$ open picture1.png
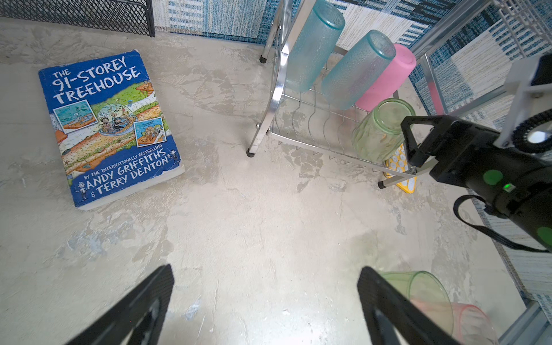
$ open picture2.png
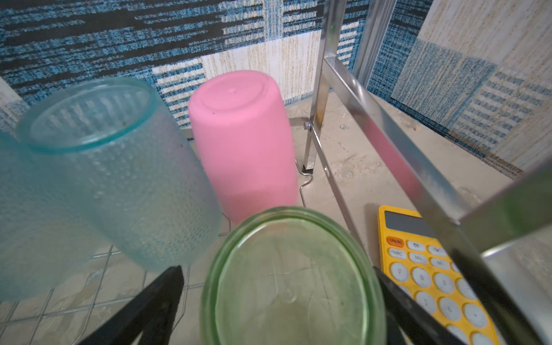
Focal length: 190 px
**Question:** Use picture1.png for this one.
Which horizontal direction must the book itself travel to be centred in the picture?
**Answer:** right

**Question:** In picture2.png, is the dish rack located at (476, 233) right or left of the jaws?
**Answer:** right

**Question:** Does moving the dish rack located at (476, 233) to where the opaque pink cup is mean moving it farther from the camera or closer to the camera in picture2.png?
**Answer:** farther

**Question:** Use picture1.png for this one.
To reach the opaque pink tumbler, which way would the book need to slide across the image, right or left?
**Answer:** right

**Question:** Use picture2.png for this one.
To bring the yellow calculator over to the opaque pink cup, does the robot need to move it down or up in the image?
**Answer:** up

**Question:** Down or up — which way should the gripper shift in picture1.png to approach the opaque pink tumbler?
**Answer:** up

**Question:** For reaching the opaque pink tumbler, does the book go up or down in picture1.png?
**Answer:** up

